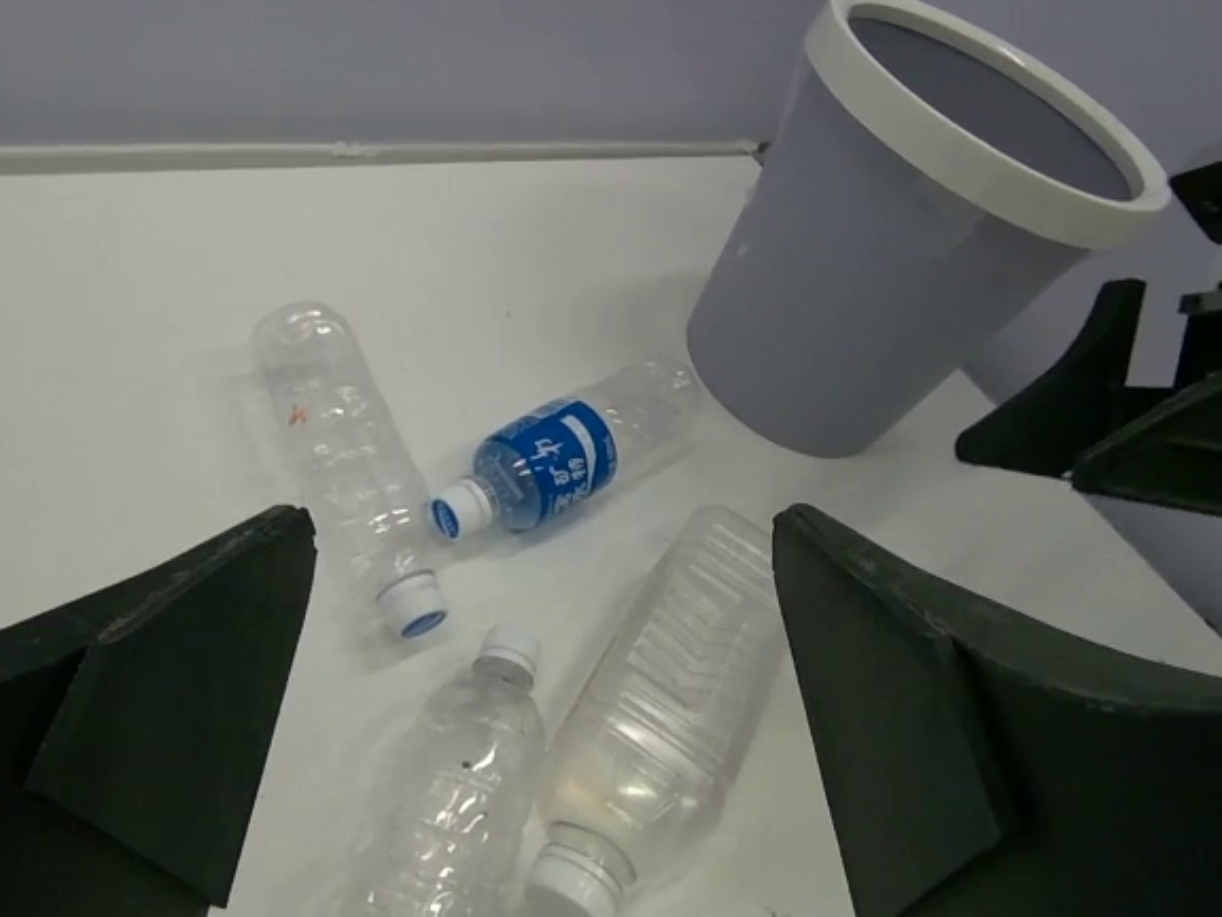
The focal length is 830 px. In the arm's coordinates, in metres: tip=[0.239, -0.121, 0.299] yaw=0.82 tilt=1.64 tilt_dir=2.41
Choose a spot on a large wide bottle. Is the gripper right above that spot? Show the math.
Large wide bottle: pixel (650, 746)
Where the gripper would land: (332, 902)
Error right in the picture ~ 0.119 m
Error up in the picture ~ 0.055 m
Picture right, in the arm's axes = (cos(yaw), sin(yaw)) = (cos(0.82), sin(0.82)) = (0.682, 0.731)
Picture up, in the arm's axes = (-sin(yaw), cos(yaw)) = (-0.731, 0.682)
Move = error right * picture right + error up * picture up = 0.119 * (0.682, 0.731) + 0.055 * (-0.731, 0.682) = (0.041, 0.124) m
New position = tip + move = (0.239, -0.121) + (0.041, 0.124) = (0.280, 0.003) m
Distance to move = sqrt(0.041**2 + 0.124**2) = 0.131 m
Lined up (within 0.02 m)? 0.131 >= 0.02, so no
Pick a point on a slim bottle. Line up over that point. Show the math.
Slim bottle: pixel (363, 482)
Where the gripper would land: (332, 902)
Error right in the picture ~ -0.023 m, ignoring height (the point only appears right of the landing spot because of the viewpoint)
Error up in the picture ~ 0.205 m
Picture right, in the arm's axes = (cos(yaw), sin(yaw)) = (cos(0.82), sin(0.82)) = (0.682, 0.731)
Picture up, in the arm's axes = (-sin(yaw), cos(yaw)) = (-0.731, 0.682)
Move = error right * picture right + error up * picture up = -0.023 * (0.682, 0.731) + 0.205 * (-0.731, 0.682) = (-0.166, 0.123) m
New position = tip + move = (0.239, -0.121) + (-0.166, 0.123) = (0.073, 0.002) m
Distance to move = sqrt((-0.166)**2 + 0.123**2) = 0.207 m
Lined up to begin with (within 0.02 m)? 0.207 >= 0.02, so no
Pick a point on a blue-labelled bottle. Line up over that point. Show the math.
Blue-labelled bottle: pixel (599, 438)
Where the gripper would land: (332, 902)
Error right in the picture ~ 0.108 m
Error up in the picture ~ 0.252 m
Picture right, in the arm's axes = (cos(yaw), sin(yaw)) = (cos(0.82), sin(0.82)) = (0.682, 0.731)
Picture up, in the arm's axes = (-sin(yaw), cos(yaw)) = (-0.731, 0.682)
Move = error right * picture right + error up * picture up = 0.108 * (0.682, 0.731) + 0.252 * (-0.731, 0.682) = (-0.111, 0.251) m
New position = tip + move = (0.239, -0.121) + (-0.111, 0.251) = (0.128, 0.130) m
Distance to move = sqrt((-0.111)**2 + 0.251**2) = 0.274 m
Lined up to begin with (within 0.02 m)? 0.274 >= 0.02, so no
